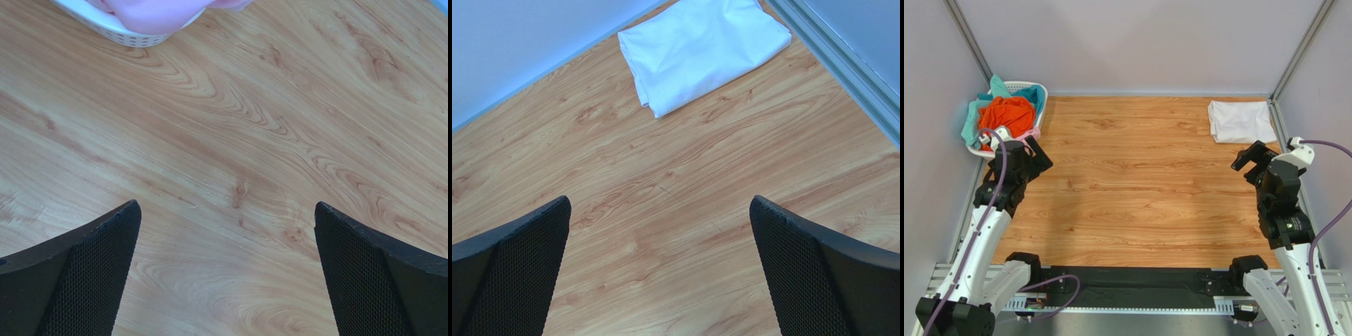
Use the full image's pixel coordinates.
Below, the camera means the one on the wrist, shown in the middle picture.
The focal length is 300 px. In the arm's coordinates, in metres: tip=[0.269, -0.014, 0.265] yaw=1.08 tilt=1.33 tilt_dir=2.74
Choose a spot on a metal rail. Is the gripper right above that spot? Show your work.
Metal rail: at (872, 105)
Where the gripper would land: (734, 262)
Error right in the image ≈ 0.196 m
Error up in the image ≈ 0.191 m
Image right, in the arm's axes = (cos(yaw), sin(yaw)) = (cos(1.08), sin(1.08)) = (0.471, 0.882)
Image up, in the arm's axes = (-sin(yaw), cos(yaw)) = (-0.882, 0.471)
Move = error right × image right + error up × image up = 0.196 × (0.471, 0.882) + 0.191 × (-0.882, 0.471) = (-0.076, 0.263) m
New position = tip + move = (0.269, -0.014) + (-0.076, 0.263) = (0.193, 0.249) m
Distance to move = √((-0.076)² + 0.263²) = 0.274 m
Lined up (within 0.02 m)? 0.274 ≥ 0.02, so no
